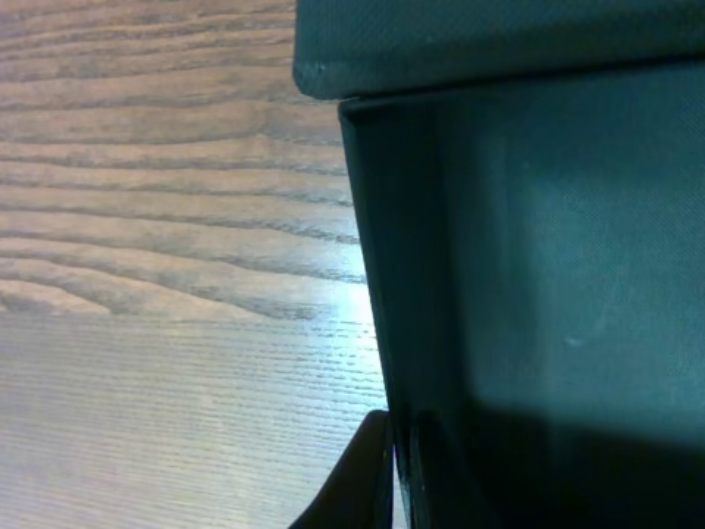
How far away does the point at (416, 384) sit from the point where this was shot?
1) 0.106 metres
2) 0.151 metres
1
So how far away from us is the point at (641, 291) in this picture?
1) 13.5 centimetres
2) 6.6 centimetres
1
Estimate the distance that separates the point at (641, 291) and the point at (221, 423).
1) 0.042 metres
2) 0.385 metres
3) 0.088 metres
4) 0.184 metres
4
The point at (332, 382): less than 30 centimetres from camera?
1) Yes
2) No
1
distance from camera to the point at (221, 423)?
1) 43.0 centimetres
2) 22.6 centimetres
2
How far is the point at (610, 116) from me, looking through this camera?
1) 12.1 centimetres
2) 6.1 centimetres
1
